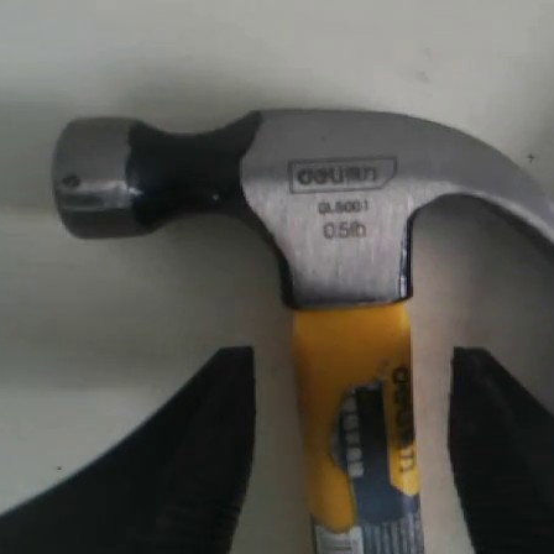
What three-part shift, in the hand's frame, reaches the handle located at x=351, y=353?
I'd say 0.002 metres to the left, 0.006 metres up and 0.004 metres forward.

